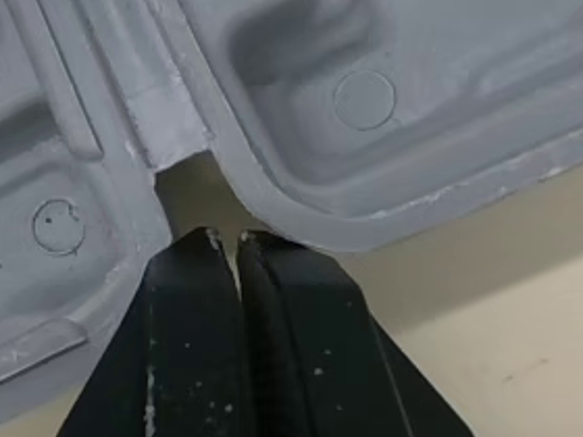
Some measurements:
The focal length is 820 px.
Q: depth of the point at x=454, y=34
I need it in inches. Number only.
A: 4
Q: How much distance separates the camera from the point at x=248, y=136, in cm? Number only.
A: 10
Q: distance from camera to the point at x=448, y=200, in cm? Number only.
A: 10
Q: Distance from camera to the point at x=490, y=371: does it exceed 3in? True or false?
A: True.
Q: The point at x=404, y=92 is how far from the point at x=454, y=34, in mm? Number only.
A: 10
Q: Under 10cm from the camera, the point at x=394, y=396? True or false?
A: True.
